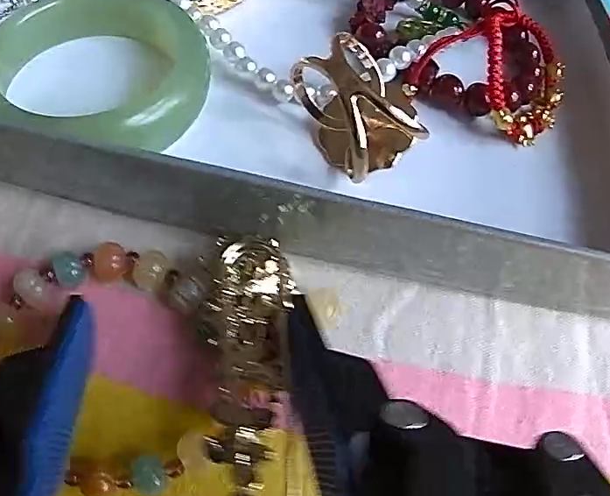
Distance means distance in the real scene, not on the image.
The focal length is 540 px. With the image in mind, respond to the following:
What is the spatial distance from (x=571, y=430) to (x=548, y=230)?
0.062m

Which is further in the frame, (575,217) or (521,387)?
(575,217)

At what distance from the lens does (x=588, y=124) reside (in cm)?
18.4

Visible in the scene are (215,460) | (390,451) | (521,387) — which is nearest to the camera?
(390,451)

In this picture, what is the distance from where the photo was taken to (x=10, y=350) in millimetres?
115

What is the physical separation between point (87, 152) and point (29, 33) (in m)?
0.075

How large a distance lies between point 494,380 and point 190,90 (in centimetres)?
11.6

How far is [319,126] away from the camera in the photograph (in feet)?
0.548

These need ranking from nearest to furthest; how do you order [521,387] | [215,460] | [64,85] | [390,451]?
1. [390,451]
2. [215,460]
3. [521,387]
4. [64,85]

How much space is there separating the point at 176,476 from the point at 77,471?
0.022 m

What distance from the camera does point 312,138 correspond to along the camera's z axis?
0.540 ft

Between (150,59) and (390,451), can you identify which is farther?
(150,59)

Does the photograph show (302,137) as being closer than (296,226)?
No

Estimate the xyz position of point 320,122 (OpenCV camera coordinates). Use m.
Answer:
(0.005, -0.038, 0.163)

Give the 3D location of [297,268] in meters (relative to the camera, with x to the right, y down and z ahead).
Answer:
(-0.002, 0.005, 0.141)

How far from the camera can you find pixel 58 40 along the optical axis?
0.545ft

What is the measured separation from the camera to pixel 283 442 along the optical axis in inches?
4.67

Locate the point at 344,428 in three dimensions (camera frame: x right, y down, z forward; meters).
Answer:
(0.007, 0.029, 0.083)

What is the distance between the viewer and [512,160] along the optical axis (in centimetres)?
17.2

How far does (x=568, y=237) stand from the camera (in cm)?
15.9

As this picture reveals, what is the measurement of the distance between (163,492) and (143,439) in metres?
0.013

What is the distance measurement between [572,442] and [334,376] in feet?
0.147

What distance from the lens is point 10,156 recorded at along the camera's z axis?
0.410ft
